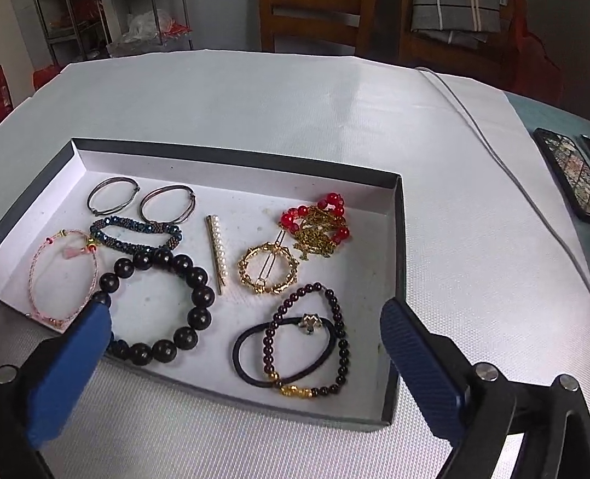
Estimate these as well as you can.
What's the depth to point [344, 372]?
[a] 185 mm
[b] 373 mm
a
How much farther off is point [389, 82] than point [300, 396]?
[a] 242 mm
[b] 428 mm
a
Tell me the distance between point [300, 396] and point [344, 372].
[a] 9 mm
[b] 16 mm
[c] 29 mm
c
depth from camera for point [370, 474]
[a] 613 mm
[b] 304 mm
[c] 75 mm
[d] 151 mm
d
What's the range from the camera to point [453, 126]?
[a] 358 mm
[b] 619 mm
a
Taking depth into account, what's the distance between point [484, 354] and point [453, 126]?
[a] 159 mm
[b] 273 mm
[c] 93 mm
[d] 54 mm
b
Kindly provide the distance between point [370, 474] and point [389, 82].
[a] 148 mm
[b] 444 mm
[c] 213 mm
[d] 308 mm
b
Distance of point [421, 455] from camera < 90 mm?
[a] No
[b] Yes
a
